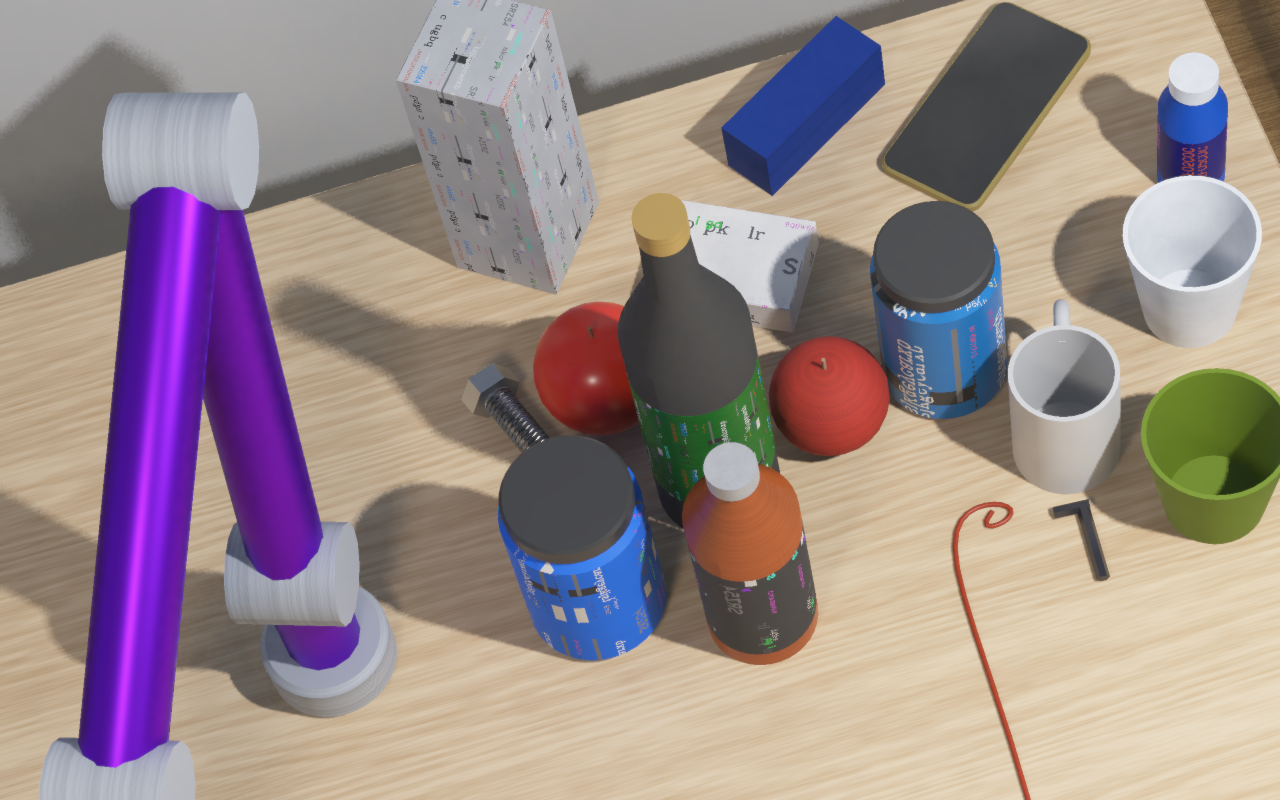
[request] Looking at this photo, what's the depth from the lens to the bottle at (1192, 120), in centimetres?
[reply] 202
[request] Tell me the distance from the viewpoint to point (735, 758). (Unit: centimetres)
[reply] 195
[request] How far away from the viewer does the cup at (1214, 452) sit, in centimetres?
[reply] 200
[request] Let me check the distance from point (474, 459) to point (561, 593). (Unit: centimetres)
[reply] 19
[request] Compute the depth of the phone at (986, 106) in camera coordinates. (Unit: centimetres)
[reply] 214
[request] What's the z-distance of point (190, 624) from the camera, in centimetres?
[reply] 204
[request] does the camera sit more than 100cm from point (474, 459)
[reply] yes
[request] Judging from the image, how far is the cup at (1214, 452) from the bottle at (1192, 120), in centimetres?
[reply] 20
